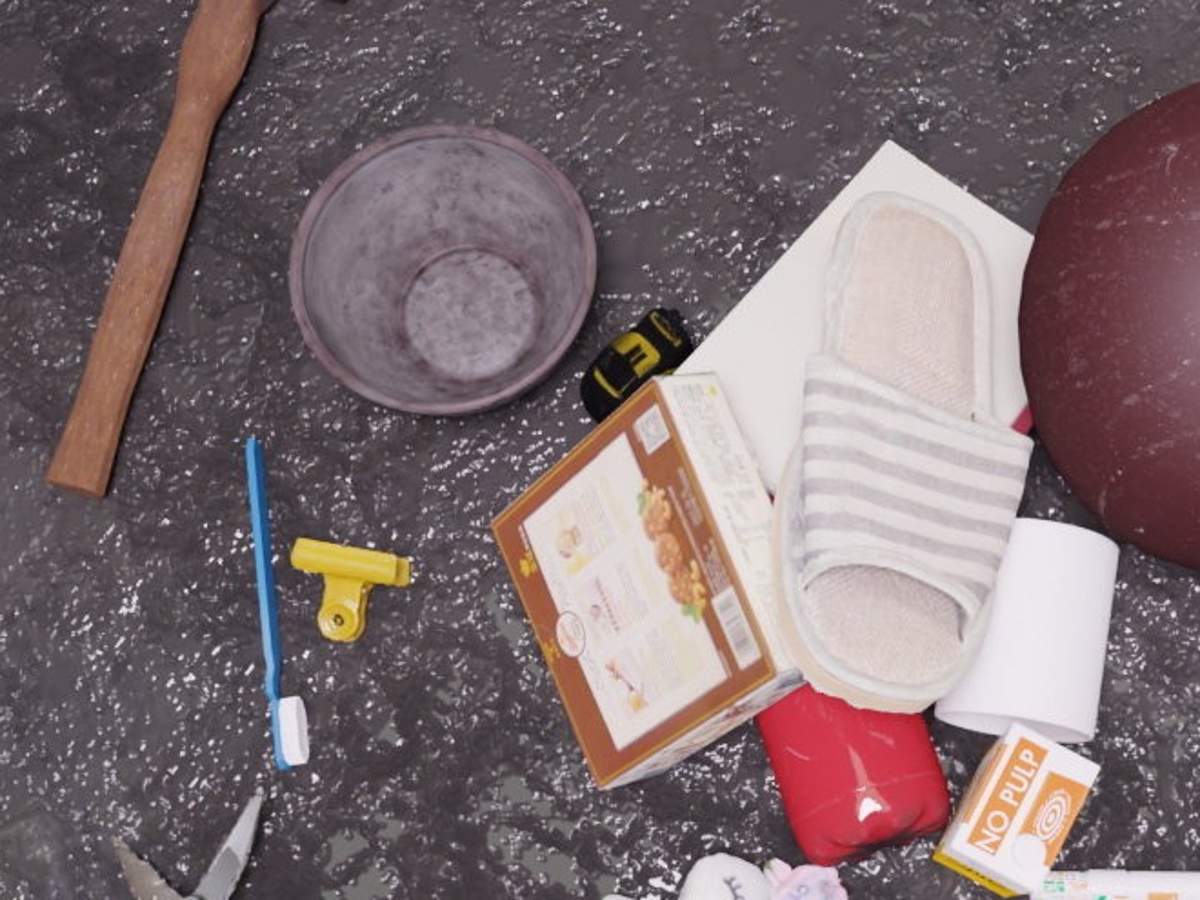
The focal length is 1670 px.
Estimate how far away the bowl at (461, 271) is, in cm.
81.8
